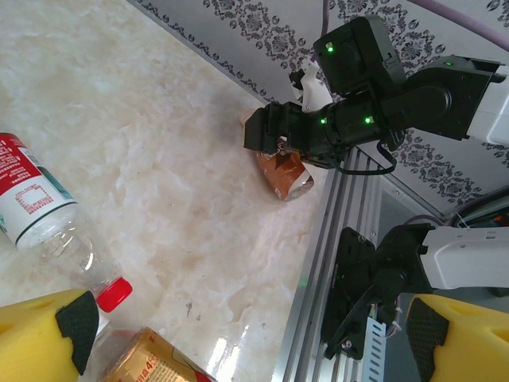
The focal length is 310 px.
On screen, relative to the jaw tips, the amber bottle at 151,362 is lower.
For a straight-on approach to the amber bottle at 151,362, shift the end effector 0.08 m left and 0.17 m down.
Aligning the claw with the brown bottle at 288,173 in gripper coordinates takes 0.05 m right and 0.10 m down.
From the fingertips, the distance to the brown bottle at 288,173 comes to 0.37 m.
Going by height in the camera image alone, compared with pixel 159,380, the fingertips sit higher.
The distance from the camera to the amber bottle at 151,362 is 0.26 m.
